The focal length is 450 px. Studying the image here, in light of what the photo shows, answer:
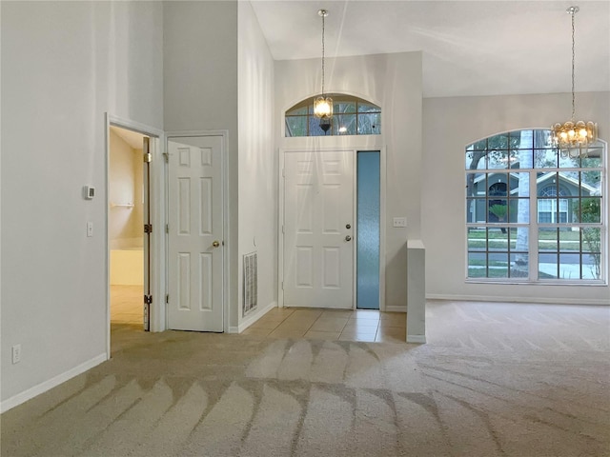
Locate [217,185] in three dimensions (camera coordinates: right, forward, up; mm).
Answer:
(-876, 4555, 435)

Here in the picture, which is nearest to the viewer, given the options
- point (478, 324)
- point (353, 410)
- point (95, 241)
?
point (353, 410)

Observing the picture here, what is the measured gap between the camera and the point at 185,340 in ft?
14.1

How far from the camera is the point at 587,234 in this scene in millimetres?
6426

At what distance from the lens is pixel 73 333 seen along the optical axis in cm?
338

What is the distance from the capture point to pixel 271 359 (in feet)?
12.2

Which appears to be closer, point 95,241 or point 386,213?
point 95,241

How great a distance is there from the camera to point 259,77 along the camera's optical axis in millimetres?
5289

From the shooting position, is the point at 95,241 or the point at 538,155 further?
the point at 538,155

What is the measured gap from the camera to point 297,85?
231 inches

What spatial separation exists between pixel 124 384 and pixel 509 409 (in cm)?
256

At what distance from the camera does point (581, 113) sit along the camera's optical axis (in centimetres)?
629

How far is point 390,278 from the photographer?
5.63 metres

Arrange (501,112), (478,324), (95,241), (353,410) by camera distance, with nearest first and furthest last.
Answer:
(353,410) → (95,241) → (478,324) → (501,112)

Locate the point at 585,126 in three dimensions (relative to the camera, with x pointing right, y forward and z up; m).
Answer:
(3.14, 5.08, 1.15)

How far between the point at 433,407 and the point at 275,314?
2.85 meters

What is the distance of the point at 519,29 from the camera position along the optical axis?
5.09 meters

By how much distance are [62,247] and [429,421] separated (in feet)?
8.93

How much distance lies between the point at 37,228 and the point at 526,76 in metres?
5.96

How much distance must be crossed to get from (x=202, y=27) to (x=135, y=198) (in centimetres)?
487

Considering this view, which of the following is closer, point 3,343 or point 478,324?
point 3,343

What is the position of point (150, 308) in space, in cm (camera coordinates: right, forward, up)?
(-158, 461, -82)

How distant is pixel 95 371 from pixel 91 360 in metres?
0.15
